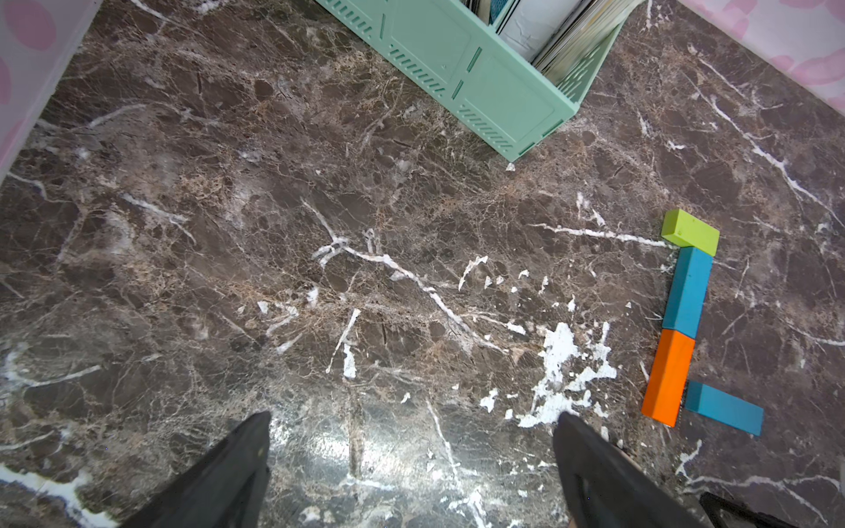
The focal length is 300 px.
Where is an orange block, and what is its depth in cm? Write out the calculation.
Position in the image: (670, 369)
Opposite edges: (657, 420), (680, 332)
Size in the image = √((680 - 657)² + (420 - 332)²) = 91 px
True size ≈ 8.8 cm
Depth = focal length · true size / size in the image = 300 · 8.8 / 91 = 29.0 cm
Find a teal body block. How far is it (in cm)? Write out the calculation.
Position in the image: (688, 292)
Opposite edges: (678, 330), (698, 249)
Size in the image = √((698 - 678)² + (330 - 249)²) = 83 px
True size ≈ 8.8 cm
Depth = focal length · true size / size in the image = 300 · 8.8 / 83 = 31.8 cm
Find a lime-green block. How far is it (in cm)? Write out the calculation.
Position in the image: (688, 232)
Opposite edges: (664, 220), (717, 246)
Size in the image = √((717 - 664)² + (246 - 220)²) = 59 px
True size ≈ 6.5 cm
Depth = focal length · true size / size in the image = 300 · 6.5 / 59 = 33.1 cm
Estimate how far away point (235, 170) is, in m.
0.25
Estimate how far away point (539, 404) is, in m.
0.29
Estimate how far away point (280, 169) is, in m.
0.26
